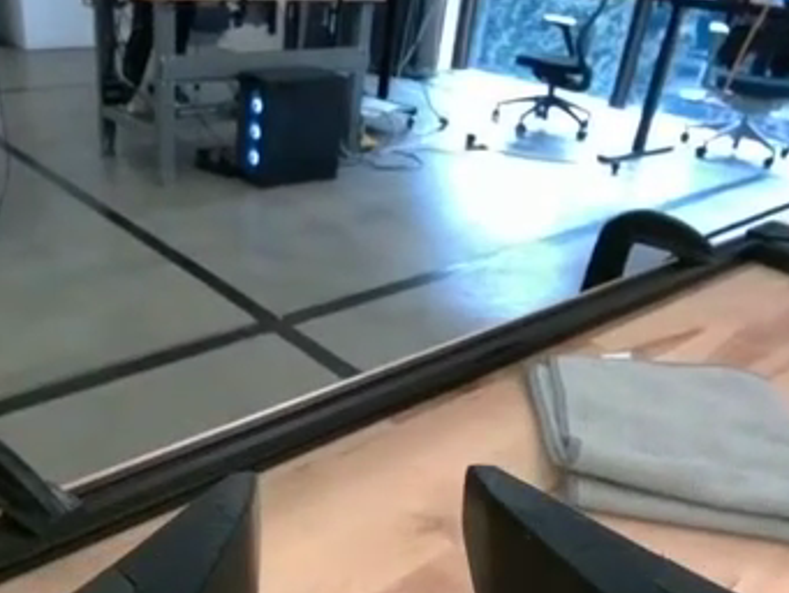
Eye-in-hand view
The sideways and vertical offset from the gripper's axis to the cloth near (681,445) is 20.3 centimetres to the right and 12.2 centimetres down.
